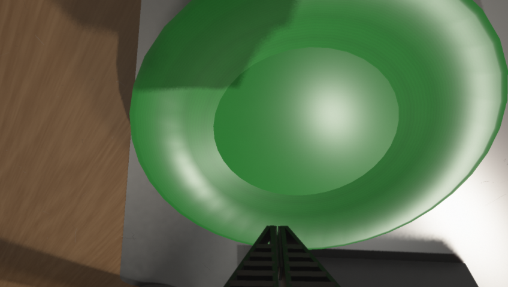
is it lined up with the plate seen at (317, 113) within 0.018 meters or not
No.
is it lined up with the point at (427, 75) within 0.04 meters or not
No.
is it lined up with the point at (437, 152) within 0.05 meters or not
No.
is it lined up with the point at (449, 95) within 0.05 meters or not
No.
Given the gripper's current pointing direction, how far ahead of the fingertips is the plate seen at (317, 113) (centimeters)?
6.8 centimeters.
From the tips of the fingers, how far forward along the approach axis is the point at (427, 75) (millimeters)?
60 millimeters.
